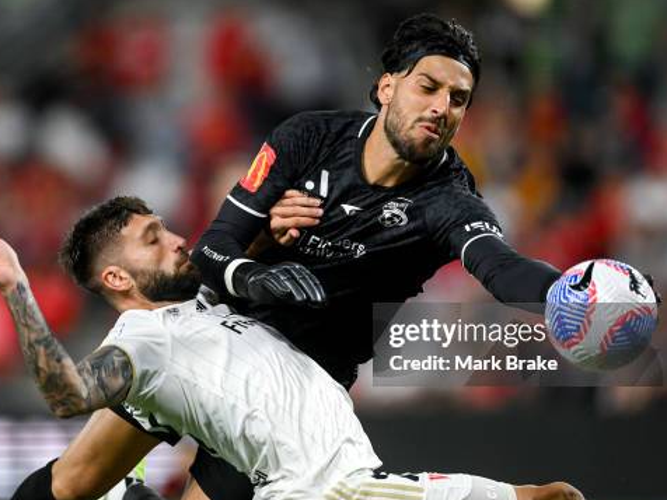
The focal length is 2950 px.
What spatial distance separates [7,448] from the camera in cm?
1924

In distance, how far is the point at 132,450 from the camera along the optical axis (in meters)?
11.9

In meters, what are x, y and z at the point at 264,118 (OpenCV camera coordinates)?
(-0.63, -1.19, 26.71)

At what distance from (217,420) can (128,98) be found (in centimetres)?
1741

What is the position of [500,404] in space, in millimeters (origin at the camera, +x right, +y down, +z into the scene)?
(1117, 1028, 19687)

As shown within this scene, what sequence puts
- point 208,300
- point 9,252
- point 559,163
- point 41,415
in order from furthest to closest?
point 559,163 > point 41,415 > point 208,300 > point 9,252

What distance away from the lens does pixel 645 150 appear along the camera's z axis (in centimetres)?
2490

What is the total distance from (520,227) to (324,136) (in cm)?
1159

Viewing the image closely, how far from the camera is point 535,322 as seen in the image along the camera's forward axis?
11.6 m

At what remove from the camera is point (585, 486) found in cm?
1877

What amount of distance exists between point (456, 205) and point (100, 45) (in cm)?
1739

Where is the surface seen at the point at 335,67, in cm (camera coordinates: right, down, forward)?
(2, -170, 2757)

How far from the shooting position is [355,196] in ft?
38.3

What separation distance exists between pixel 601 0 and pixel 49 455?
1074 centimetres

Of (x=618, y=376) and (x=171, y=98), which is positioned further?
(x=171, y=98)

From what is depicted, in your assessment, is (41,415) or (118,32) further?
(118,32)

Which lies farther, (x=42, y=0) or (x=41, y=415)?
(x=42, y=0)

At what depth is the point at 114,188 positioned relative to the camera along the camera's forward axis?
2582 centimetres

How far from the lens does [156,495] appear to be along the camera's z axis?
504 inches

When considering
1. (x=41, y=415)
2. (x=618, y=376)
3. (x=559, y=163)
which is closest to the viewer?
(x=618, y=376)

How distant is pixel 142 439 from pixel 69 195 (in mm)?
13918

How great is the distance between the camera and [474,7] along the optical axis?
1100 inches

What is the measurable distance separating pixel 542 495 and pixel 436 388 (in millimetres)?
9164
